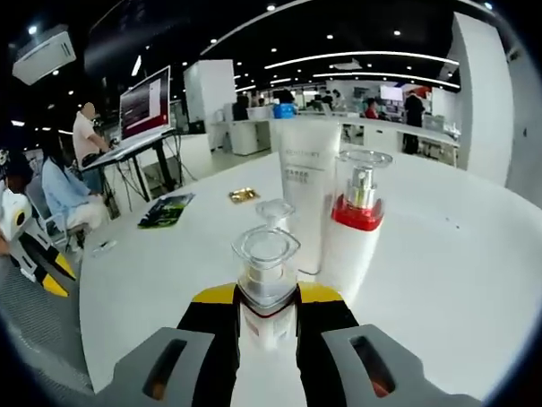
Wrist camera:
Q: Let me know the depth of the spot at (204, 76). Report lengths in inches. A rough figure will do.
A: It's about 144 in away.
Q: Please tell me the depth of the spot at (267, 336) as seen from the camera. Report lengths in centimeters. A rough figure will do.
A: That's 11 cm.
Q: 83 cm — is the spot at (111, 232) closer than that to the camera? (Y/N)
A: Y.
